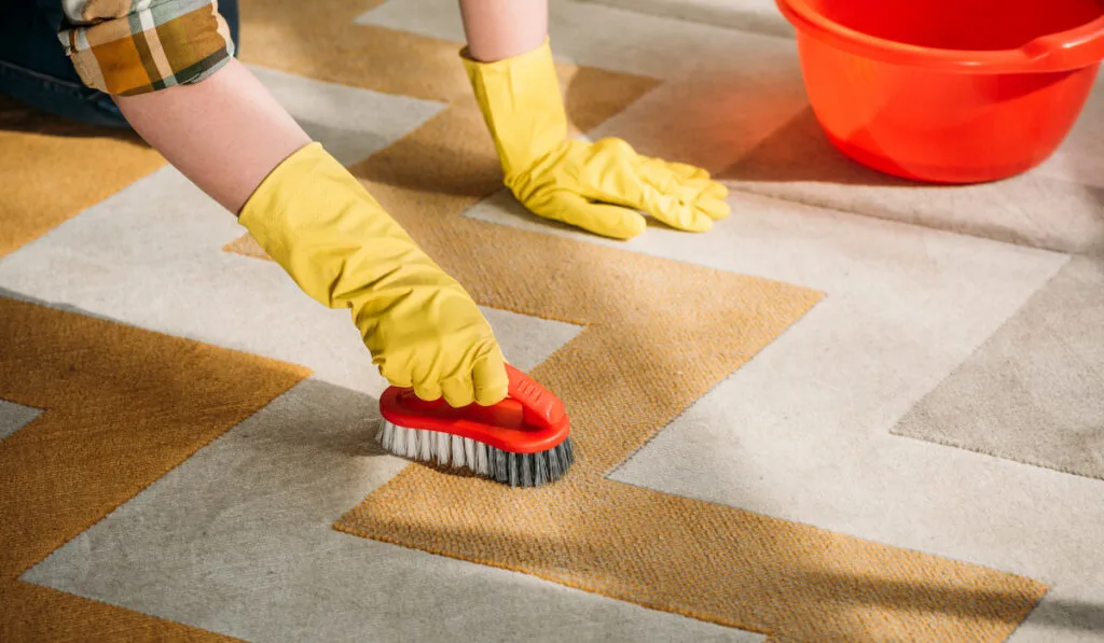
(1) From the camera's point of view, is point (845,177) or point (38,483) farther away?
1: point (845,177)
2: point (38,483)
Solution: 1
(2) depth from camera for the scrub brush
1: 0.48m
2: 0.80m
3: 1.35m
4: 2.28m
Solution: 3
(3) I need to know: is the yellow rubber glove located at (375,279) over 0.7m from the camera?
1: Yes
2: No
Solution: 1
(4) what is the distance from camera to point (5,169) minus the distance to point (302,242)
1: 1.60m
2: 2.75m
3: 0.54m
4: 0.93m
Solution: 3
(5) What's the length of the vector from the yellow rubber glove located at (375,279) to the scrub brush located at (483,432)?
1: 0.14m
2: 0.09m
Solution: 1
